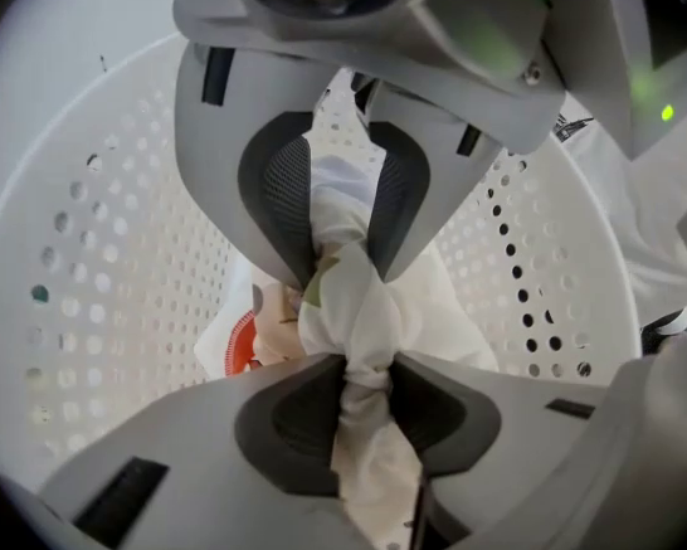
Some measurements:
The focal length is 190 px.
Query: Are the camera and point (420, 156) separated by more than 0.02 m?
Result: yes
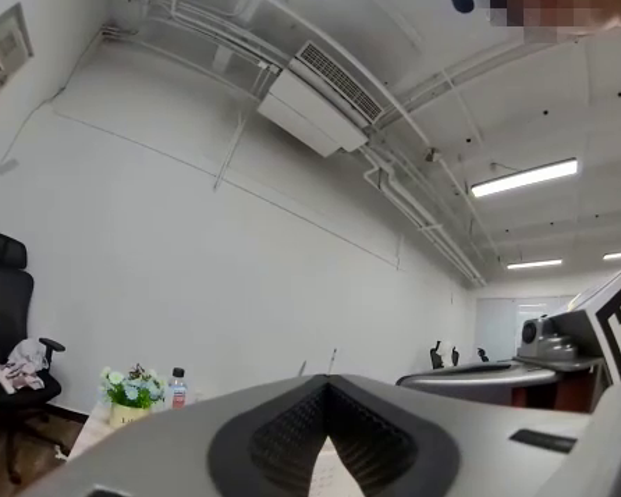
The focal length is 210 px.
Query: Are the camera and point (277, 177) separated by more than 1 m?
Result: yes
